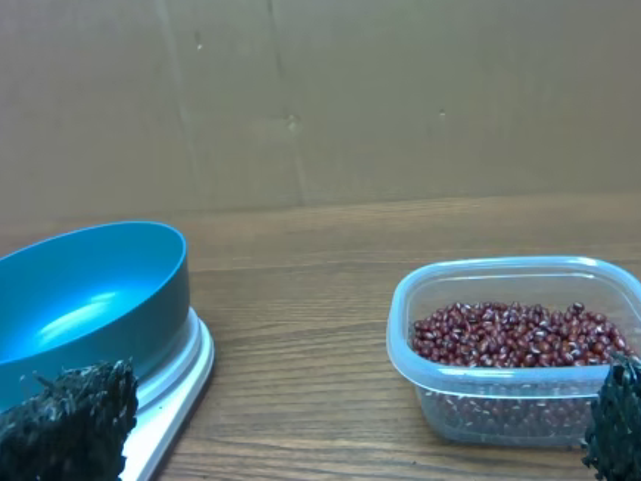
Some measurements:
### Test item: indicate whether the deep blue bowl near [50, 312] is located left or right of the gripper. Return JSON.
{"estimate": "left"}

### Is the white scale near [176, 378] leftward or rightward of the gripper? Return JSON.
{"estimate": "left"}

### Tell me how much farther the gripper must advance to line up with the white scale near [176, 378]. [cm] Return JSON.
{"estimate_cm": 18.1}

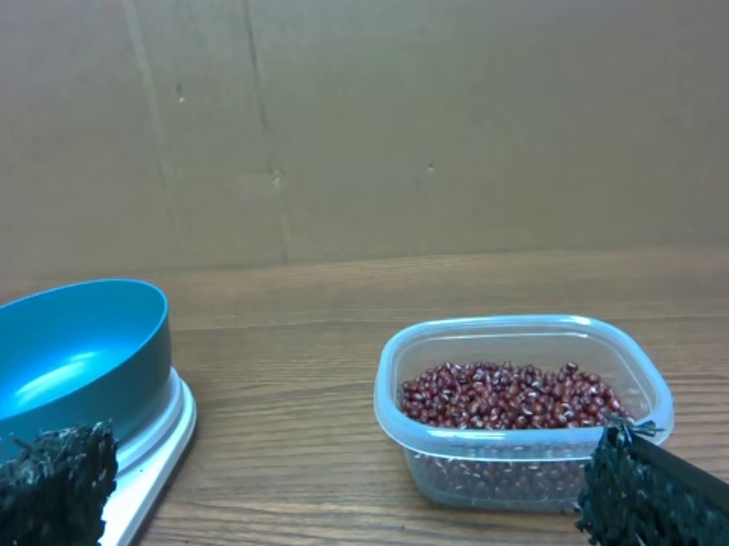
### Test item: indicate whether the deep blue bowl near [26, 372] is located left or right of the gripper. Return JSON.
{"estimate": "left"}

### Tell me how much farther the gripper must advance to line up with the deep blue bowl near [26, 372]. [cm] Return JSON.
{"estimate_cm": 23.7}

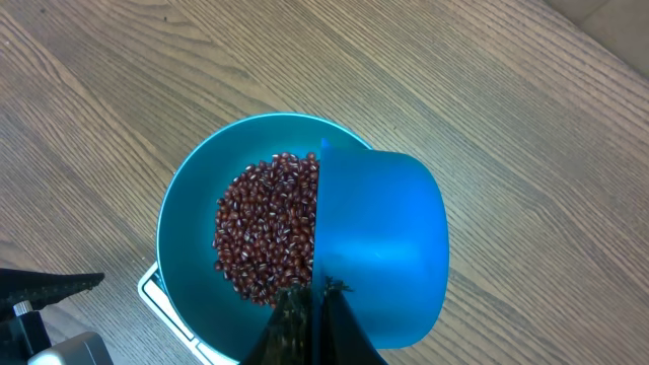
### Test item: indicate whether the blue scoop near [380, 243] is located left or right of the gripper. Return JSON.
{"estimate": "right"}

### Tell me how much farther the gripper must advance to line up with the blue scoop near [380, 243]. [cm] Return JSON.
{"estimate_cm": 0.6}

